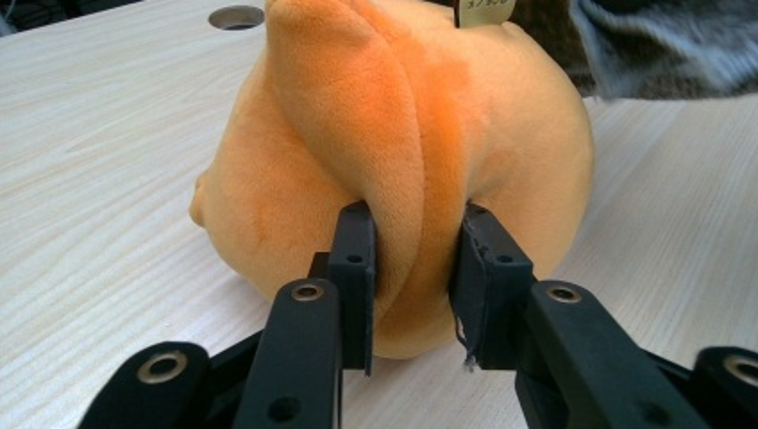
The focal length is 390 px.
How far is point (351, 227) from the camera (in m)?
0.088
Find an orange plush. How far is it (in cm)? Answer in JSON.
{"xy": [408, 113], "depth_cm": 8.8}
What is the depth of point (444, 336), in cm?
11.8
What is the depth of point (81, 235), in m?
0.187
